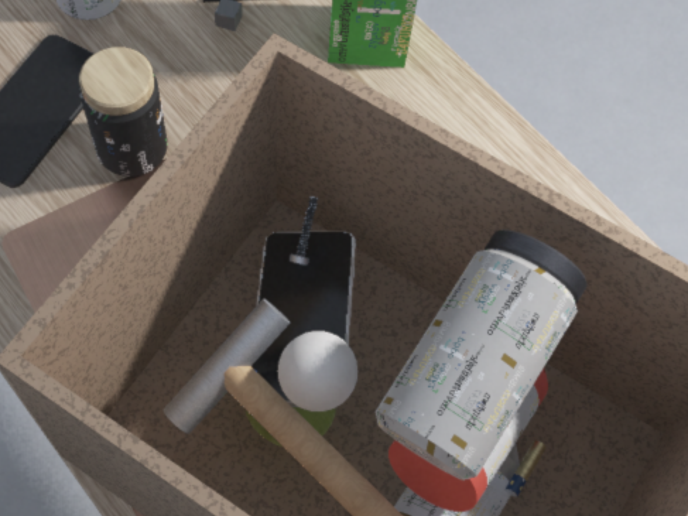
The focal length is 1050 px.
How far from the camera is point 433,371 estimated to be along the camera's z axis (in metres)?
0.641

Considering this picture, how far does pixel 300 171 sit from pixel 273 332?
167 millimetres

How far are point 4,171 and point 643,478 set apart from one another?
1.961 ft

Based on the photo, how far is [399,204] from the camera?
2.675ft

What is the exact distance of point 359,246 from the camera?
91.4 cm

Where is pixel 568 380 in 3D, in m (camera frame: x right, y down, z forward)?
(0.185, 0.101, 0.879)

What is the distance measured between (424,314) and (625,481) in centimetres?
20.7

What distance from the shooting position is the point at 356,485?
72.7 centimetres

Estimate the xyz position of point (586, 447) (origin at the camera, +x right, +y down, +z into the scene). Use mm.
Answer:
(194, 152, 855)

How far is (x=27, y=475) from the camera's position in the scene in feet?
5.377

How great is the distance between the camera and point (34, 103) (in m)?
0.960

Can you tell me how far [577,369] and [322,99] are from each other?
30.6 centimetres

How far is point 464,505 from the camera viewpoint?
2.367ft

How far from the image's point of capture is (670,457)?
0.773m

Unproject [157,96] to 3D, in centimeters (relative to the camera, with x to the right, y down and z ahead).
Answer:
(-15.6, -13.5, 87.2)

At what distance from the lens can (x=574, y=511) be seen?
832 millimetres
